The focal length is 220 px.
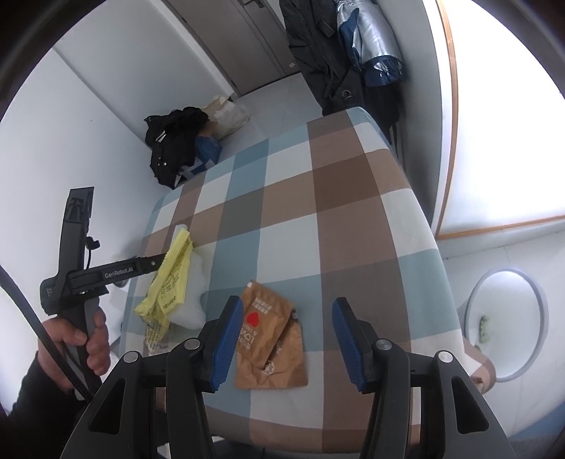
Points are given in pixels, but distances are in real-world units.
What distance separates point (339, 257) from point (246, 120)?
1.67m

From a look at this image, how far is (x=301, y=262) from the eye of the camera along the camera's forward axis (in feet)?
0.62

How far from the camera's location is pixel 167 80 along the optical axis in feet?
3.91

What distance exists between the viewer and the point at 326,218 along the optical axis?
19.9cm

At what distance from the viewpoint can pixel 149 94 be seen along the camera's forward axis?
1.05m

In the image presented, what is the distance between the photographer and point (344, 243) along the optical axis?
0.18 meters

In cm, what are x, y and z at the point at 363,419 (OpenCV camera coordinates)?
(5.2, 11.9, 10.7)

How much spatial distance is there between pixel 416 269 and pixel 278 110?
1.60 metres

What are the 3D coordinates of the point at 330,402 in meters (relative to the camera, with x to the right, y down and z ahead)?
(0.030, 0.112, 0.124)

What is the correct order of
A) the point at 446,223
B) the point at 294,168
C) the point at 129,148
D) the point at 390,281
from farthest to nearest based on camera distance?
the point at 129,148 → the point at 446,223 → the point at 294,168 → the point at 390,281

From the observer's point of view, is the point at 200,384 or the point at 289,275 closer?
the point at 200,384

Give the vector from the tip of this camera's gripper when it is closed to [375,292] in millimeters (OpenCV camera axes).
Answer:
(63, -2, 19)

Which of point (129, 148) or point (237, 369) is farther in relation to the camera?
point (129, 148)

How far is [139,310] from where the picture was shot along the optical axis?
0.541ft

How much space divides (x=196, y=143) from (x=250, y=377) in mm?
1322

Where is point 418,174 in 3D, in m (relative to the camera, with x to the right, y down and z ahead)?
(0.278, -0.151, 0.386)

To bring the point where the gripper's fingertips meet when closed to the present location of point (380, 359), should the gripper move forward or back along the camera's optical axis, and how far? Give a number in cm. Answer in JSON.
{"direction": "back", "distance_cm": 6.4}

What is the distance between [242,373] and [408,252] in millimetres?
168

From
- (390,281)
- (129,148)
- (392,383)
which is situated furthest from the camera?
(129,148)

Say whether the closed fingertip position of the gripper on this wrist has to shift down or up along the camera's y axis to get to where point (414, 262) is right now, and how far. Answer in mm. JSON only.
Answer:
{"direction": "up", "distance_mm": 23}

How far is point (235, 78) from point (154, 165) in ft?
5.42

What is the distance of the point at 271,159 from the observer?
0.28 meters

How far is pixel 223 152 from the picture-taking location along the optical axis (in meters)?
1.37

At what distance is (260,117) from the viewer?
1433 mm

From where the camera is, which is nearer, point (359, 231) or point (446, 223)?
point (359, 231)

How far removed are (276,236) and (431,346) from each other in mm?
169

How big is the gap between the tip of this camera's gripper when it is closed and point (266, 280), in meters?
0.07
